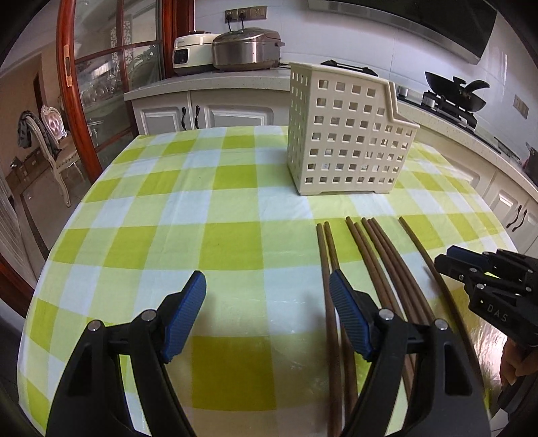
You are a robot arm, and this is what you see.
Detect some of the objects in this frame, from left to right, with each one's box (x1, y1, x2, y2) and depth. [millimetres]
silver rice cooker: [212, 28, 284, 71], 602 mm
beige plastic basket: [287, 63, 419, 195], 186 mm
gas stove: [321, 59, 379, 77], 548 mm
brown wooden chopstick: [324, 222, 358, 421], 126 mm
brown wooden chopstick: [346, 216, 414, 400], 152 mm
brown wooden chopstick: [361, 218, 419, 323], 139 mm
brown wooden chopstick: [368, 219, 430, 324], 134 mm
brown wooden chopstick: [372, 218, 435, 324], 137 mm

